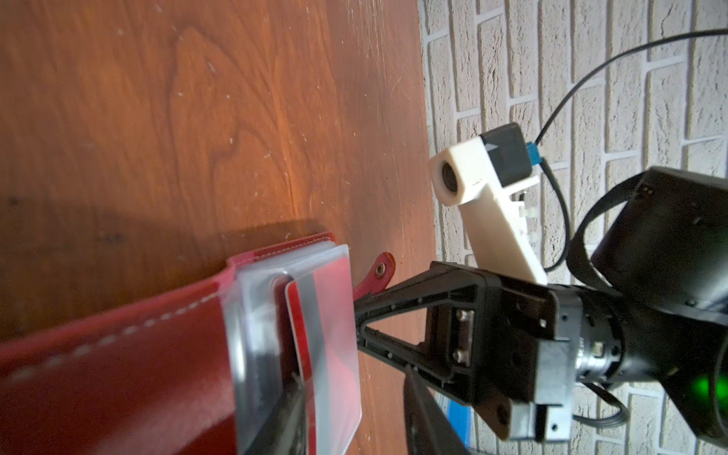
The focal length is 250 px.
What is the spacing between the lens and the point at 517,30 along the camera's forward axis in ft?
1.496

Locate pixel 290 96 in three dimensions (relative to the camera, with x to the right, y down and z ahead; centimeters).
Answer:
(-3.4, -6.6, 12.7)

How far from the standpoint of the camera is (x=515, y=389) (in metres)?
0.120

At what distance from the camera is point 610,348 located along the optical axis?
143 millimetres

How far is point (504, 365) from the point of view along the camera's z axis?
12.8 cm

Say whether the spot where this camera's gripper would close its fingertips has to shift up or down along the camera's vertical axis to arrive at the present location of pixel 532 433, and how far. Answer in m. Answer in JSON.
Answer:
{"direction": "down", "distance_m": 0.032}

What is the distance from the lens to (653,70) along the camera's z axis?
0.396 m

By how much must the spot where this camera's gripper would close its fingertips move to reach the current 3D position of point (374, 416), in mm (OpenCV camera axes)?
(14, 84, 110)

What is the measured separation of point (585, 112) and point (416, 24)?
12.78 inches

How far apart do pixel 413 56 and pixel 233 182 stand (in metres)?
0.422

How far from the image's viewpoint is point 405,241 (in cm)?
31.9

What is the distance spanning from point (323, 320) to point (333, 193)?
0.266 ft

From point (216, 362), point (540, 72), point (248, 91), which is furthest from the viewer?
point (540, 72)

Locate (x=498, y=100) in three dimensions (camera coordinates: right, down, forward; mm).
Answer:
(270, -245, 487)

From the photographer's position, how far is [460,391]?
5.38 inches

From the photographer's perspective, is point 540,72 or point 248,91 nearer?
point 248,91

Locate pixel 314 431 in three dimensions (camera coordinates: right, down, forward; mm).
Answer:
(-17, 71, 100)

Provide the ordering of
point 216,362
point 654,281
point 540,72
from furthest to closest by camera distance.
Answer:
1. point 540,72
2. point 654,281
3. point 216,362

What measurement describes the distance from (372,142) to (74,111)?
197 millimetres

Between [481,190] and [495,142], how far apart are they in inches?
0.99

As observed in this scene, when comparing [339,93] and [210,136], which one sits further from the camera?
[339,93]

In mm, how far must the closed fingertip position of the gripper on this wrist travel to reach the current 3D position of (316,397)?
19

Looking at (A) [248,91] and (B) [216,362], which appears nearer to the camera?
(B) [216,362]

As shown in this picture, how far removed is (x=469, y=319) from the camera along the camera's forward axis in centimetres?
13.5

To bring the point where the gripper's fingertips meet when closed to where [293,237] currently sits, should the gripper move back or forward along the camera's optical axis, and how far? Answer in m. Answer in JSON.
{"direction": "forward", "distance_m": 0.031}

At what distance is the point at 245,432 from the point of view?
0.080 metres

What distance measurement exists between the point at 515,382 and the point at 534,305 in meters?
0.035
